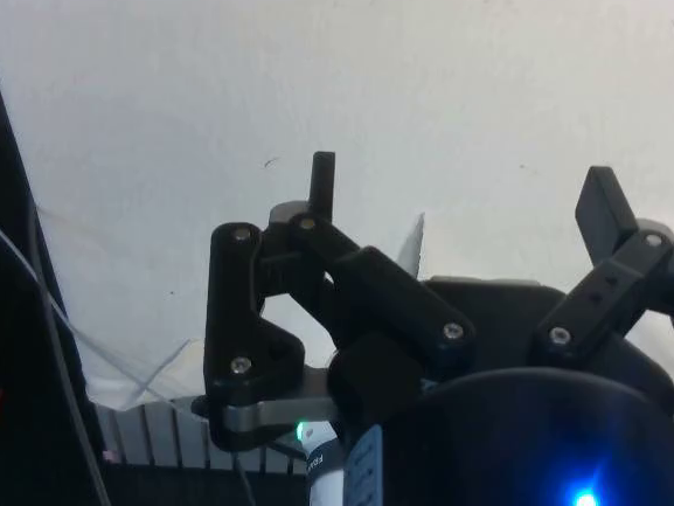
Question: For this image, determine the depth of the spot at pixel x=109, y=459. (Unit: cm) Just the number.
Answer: 101.6

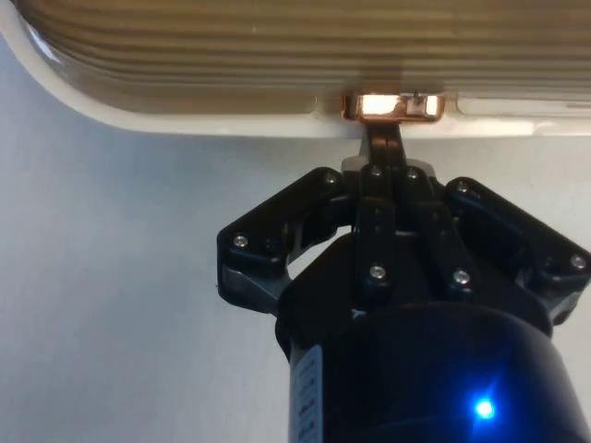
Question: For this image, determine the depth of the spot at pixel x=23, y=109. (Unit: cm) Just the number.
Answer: 40.5

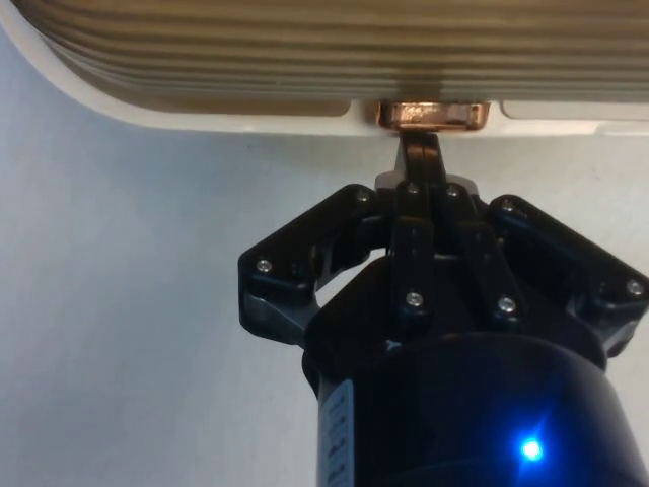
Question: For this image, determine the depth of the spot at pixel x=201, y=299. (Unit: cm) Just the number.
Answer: 42.8

